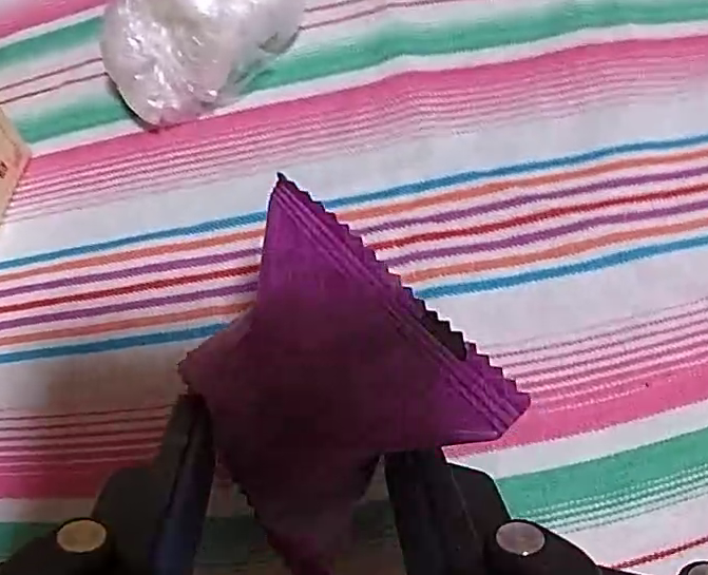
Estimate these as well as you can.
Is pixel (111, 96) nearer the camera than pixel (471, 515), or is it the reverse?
pixel (471, 515)
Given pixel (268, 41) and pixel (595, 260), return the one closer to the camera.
pixel (595, 260)
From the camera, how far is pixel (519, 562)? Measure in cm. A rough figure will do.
8
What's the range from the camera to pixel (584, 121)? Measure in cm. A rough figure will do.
17
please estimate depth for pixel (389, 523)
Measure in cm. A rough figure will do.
14
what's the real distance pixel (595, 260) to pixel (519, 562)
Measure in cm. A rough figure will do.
10
